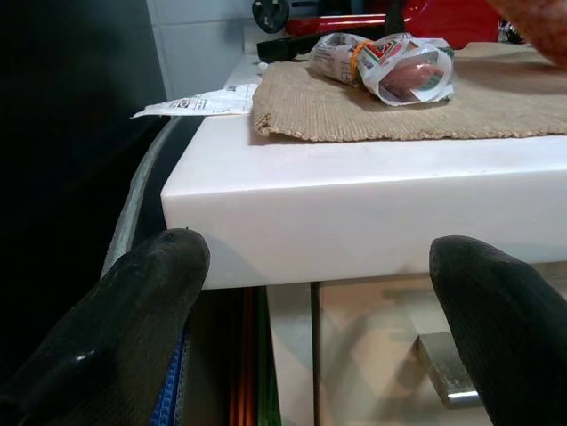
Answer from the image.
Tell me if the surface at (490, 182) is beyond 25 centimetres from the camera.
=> nope
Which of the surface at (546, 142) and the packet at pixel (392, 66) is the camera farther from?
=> The packet at pixel (392, 66) is the more distant one.
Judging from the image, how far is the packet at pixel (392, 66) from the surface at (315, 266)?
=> The distance is about 10.4 centimetres.
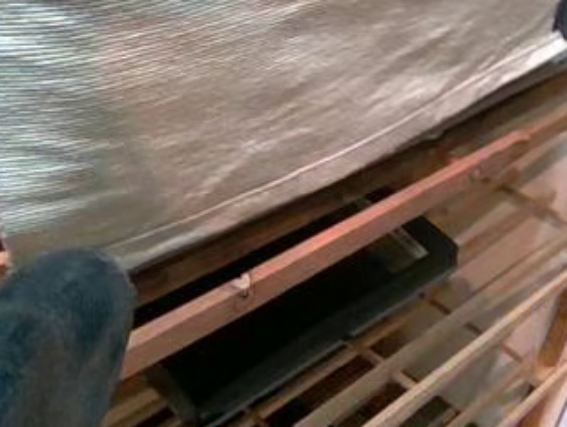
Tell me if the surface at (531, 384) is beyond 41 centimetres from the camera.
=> yep
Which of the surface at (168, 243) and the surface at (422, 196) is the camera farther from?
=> The surface at (422, 196) is the more distant one.
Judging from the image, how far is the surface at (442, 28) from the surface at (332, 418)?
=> The distance is about 26.3 centimetres.
